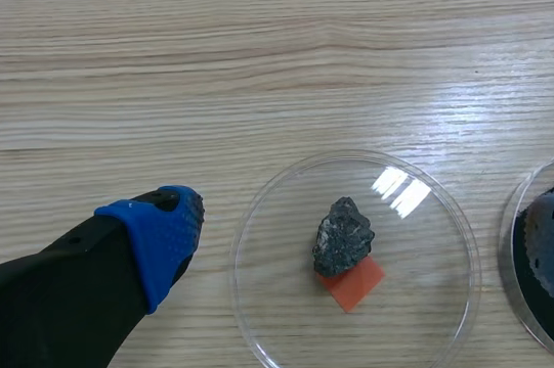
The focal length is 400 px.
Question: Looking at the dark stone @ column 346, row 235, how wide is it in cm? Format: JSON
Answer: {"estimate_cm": 2.5}

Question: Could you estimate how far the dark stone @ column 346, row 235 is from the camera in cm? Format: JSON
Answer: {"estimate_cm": 14.8}

